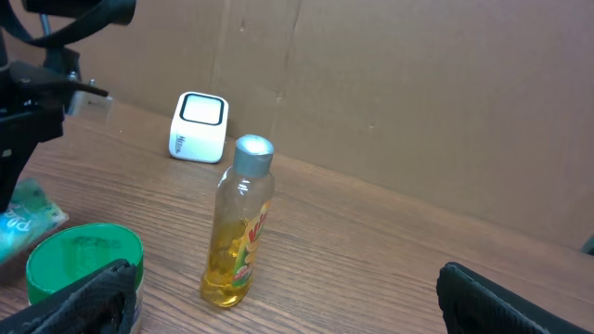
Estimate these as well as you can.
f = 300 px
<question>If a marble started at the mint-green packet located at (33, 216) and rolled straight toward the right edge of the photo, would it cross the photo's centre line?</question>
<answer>Yes.</answer>
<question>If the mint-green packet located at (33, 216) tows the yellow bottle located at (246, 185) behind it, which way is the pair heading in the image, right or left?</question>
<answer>Left.</answer>
